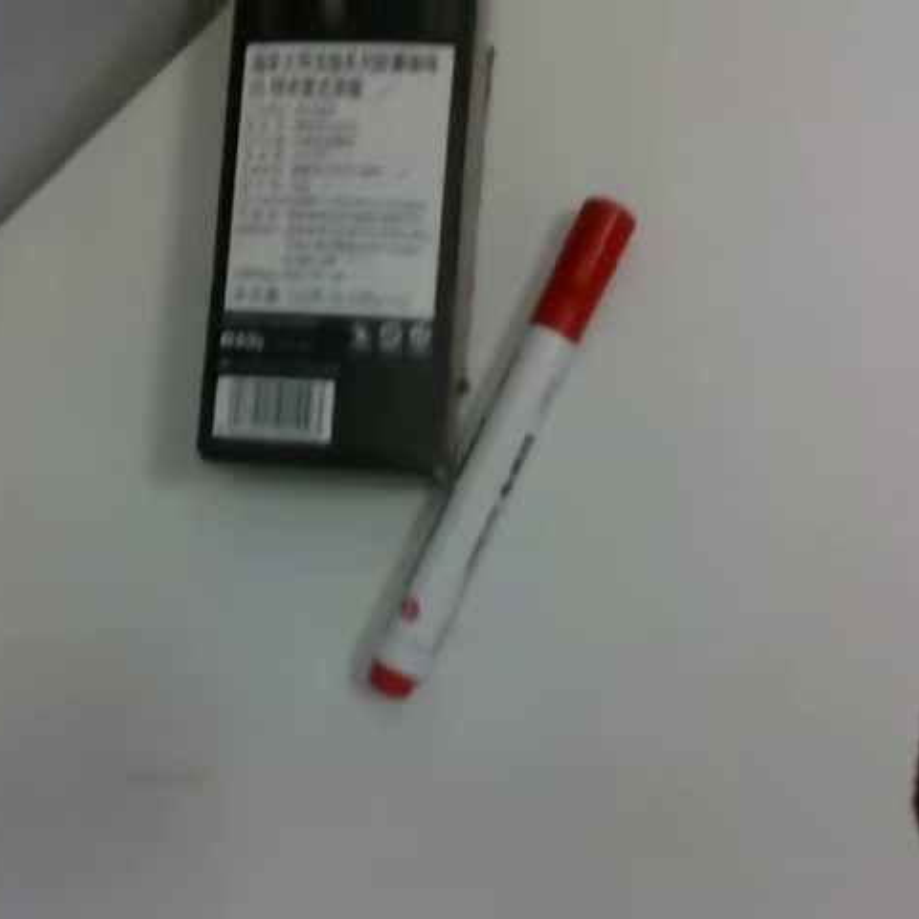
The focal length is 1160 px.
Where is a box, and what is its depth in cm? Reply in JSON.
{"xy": [357, 104], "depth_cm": 29.7}
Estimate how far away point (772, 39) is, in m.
0.311
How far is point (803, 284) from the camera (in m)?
0.297
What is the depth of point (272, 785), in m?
0.298
